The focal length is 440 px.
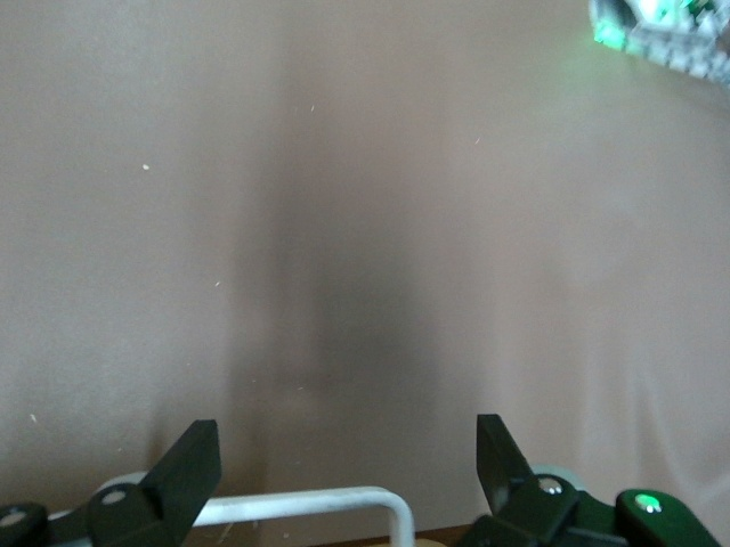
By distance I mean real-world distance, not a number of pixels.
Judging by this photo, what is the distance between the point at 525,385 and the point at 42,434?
0.393m

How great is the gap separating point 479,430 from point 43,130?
14.31 inches

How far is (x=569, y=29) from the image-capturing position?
53.0cm

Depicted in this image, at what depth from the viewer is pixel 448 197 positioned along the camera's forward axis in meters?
0.432

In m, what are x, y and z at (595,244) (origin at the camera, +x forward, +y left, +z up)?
(0.488, -0.252, 0.038)

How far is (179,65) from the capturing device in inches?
14.30

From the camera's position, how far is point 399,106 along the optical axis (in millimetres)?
430

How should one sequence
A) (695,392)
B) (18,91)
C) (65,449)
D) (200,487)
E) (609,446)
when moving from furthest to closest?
1. (695,392)
2. (609,446)
3. (18,91)
4. (65,449)
5. (200,487)

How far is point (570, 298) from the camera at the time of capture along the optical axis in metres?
0.464

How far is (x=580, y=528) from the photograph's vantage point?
0.091 m

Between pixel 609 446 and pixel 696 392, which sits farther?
pixel 696 392

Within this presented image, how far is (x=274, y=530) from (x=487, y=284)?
0.281 metres

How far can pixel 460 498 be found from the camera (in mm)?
385

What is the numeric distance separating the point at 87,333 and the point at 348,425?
20.7cm

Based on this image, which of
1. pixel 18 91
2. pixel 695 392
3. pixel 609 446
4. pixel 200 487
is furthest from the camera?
pixel 695 392

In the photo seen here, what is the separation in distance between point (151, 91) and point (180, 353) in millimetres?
211

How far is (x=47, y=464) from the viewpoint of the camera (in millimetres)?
291

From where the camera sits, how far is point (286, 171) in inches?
14.98

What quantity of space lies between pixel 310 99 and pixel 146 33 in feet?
0.462

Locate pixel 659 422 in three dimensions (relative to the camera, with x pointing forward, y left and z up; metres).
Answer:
(0.478, -0.318, -0.157)

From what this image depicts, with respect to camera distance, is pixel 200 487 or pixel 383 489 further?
pixel 383 489

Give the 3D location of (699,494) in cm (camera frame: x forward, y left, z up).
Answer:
(48.0, -36.2, -23.6)
